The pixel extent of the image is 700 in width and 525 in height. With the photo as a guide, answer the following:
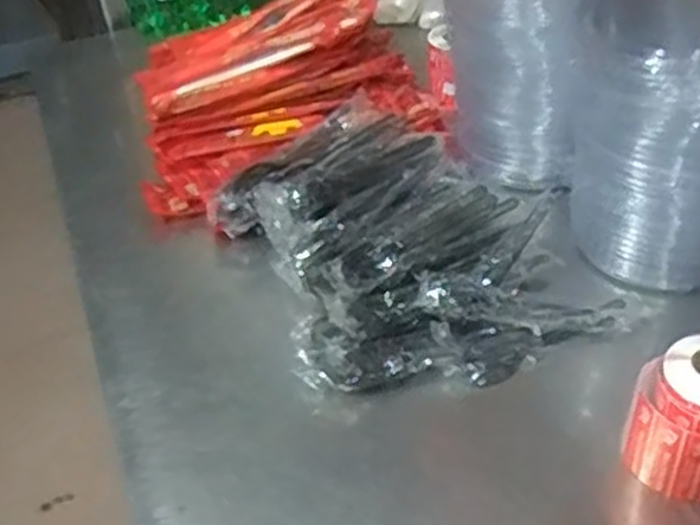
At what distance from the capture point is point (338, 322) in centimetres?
72.7

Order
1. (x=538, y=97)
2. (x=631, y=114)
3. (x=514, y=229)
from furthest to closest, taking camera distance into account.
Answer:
1. (x=538, y=97)
2. (x=514, y=229)
3. (x=631, y=114)

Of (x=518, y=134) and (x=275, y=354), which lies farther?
(x=518, y=134)

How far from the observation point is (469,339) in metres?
0.713

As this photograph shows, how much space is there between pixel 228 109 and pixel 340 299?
14.11 inches

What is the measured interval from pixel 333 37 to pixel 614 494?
642 mm

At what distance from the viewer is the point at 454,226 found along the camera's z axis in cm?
77.3

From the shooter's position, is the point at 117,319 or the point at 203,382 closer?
the point at 203,382

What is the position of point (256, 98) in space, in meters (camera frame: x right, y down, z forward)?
(-0.110, -0.192, 0.995)

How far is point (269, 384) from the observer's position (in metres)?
0.733

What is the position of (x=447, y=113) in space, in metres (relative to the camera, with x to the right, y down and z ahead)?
(0.114, -0.176, 0.993)

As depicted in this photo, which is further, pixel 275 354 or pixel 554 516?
pixel 275 354

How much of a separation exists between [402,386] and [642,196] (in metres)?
0.272

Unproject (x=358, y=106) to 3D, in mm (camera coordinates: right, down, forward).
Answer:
(9, -168, 908)

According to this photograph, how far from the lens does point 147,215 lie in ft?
3.024

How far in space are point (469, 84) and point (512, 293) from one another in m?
0.286

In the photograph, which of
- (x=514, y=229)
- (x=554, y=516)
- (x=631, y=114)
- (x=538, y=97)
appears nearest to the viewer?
(x=554, y=516)

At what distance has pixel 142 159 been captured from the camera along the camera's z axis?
974 millimetres

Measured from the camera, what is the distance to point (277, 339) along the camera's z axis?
76.5 cm

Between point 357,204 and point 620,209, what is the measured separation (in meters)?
0.239

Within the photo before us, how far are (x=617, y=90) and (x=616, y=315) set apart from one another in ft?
0.641

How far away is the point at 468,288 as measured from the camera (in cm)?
71.9

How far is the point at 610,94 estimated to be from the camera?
685mm
